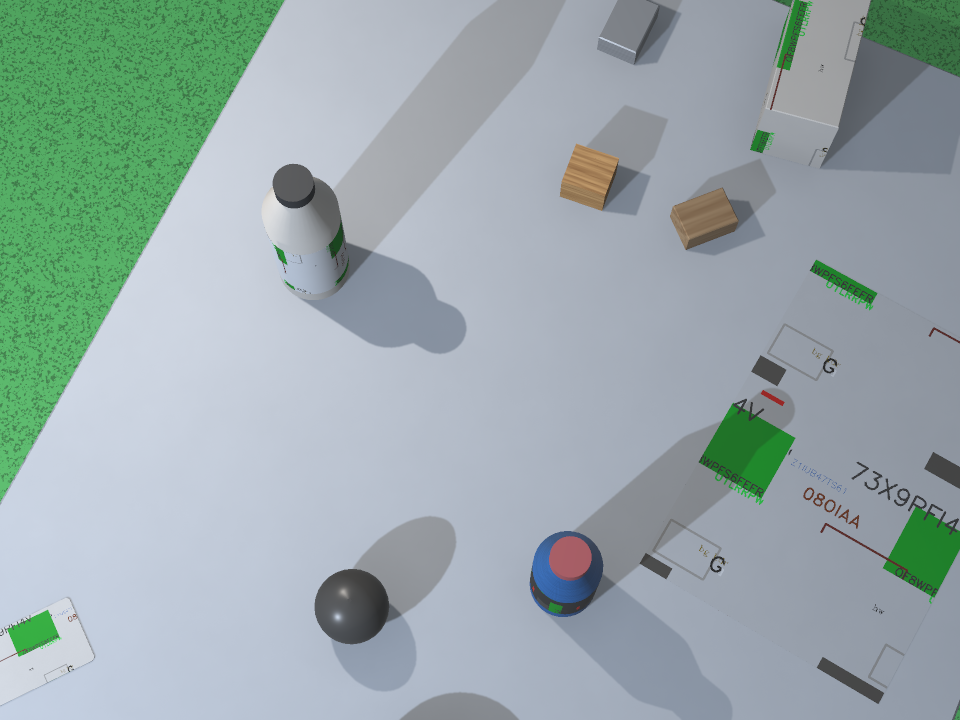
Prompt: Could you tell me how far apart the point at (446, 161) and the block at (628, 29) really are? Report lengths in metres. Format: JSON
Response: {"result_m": 0.19}

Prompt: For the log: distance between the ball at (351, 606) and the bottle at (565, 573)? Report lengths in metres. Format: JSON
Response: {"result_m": 0.17}

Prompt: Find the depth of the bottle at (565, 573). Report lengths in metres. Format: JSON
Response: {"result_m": 1.22}

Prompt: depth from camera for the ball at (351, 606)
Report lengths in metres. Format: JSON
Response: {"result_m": 1.27}

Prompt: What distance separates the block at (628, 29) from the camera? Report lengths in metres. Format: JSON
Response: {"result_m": 1.45}

